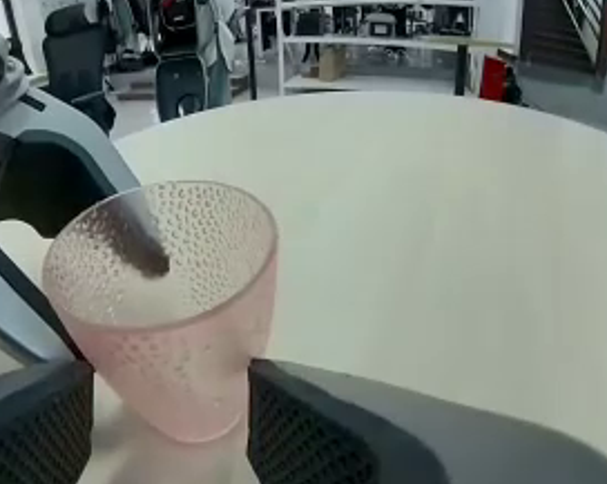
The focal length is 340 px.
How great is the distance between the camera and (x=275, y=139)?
511mm

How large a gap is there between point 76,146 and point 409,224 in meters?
0.302

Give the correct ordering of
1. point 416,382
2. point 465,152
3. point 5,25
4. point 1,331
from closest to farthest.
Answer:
1. point 1,331
2. point 416,382
3. point 465,152
4. point 5,25

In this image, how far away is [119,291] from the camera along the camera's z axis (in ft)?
0.436

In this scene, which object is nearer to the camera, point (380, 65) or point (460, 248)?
point (460, 248)

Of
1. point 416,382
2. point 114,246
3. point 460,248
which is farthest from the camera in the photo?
point 460,248

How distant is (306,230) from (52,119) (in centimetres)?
24.3

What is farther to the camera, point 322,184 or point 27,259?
point 322,184

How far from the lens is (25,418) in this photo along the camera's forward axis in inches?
2.04

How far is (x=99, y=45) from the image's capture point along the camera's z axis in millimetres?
1611

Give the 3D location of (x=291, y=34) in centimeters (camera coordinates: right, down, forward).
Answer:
(-0.3, -258.9, 391.6)

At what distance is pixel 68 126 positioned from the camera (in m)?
0.128

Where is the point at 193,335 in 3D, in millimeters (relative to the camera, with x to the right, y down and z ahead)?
(-28, 26, 87)

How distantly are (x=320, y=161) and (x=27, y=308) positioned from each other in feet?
1.303

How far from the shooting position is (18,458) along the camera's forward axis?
1.95 inches

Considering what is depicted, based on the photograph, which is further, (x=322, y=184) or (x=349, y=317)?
(x=322, y=184)

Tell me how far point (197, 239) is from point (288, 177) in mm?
302

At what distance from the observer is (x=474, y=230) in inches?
13.43

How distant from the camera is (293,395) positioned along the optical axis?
8.1cm

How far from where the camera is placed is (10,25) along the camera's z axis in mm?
3101

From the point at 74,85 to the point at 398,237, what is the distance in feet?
7.402

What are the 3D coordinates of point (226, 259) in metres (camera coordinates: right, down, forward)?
(-0.027, 0.007, 0.122)

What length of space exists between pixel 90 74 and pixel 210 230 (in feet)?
7.380
